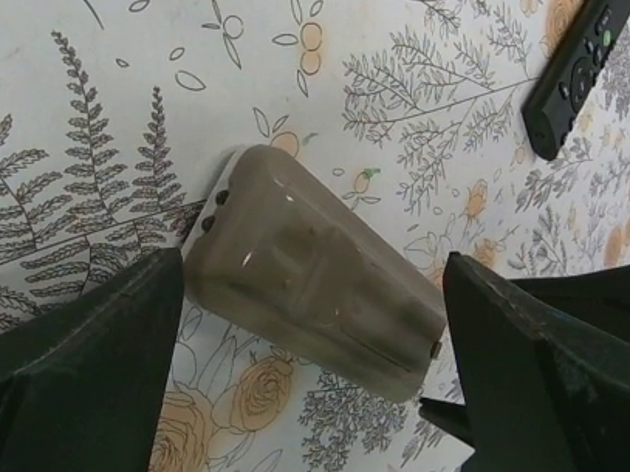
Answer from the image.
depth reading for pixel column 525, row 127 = 313mm
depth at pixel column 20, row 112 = 130mm
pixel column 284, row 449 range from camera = 223mm
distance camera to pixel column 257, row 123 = 179mm
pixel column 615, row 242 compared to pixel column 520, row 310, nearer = pixel column 520, row 310
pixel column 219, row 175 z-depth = 173mm
